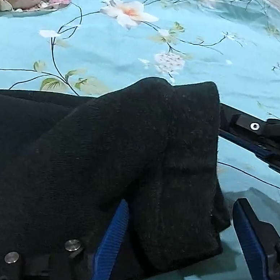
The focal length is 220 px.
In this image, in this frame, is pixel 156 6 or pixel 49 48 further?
pixel 156 6

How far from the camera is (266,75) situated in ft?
1.221

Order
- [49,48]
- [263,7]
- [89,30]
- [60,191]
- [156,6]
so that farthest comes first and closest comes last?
[263,7]
[156,6]
[89,30]
[49,48]
[60,191]

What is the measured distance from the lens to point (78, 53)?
26.6cm

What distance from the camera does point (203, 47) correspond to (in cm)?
36.3

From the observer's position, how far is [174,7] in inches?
17.35

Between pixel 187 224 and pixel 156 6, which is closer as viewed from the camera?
pixel 187 224

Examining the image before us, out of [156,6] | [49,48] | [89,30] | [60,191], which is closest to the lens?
[60,191]

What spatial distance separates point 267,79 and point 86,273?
1.404 ft

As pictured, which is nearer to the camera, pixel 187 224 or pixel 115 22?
pixel 187 224

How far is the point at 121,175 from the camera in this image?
0.117 meters

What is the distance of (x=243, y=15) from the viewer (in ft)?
1.657

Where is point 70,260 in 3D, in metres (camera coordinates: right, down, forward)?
(-0.027, 0.042, 0.069)

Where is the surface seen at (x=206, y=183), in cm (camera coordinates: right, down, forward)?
(3.6, 2.4, 11.5)

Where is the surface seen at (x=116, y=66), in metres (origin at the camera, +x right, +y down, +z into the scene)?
(-0.032, -0.093, 0.272)

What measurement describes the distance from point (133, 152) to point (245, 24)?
0.595 meters

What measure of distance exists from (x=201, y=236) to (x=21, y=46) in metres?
0.289

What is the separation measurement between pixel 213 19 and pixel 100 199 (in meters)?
0.516

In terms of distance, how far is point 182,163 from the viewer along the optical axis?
11.7 cm

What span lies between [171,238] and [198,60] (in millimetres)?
294

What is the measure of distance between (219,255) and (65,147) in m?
0.150

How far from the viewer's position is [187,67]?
314 mm

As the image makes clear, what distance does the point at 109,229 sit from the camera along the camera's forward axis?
3.51 inches
